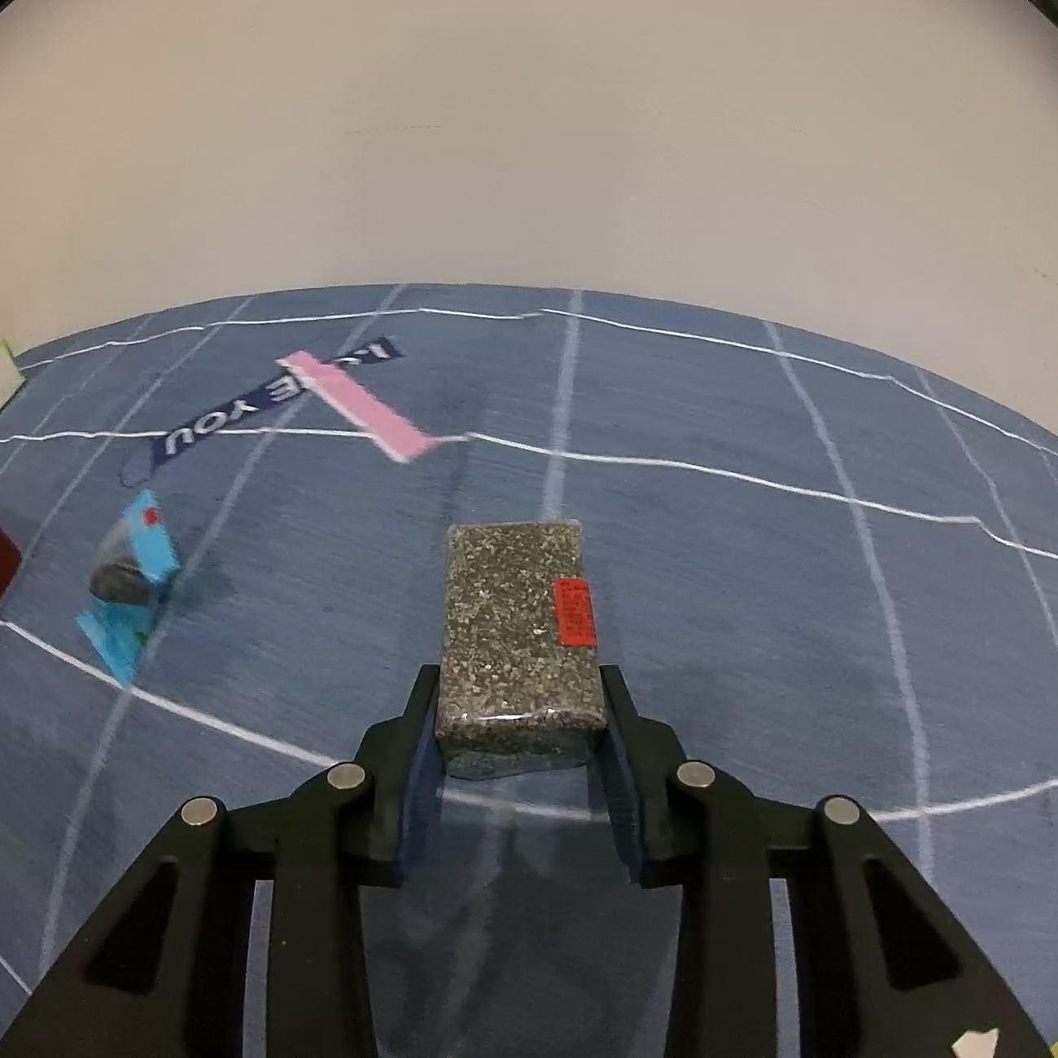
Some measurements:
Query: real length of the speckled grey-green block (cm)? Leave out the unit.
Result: 6.2
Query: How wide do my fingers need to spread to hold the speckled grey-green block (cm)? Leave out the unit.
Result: 3.3
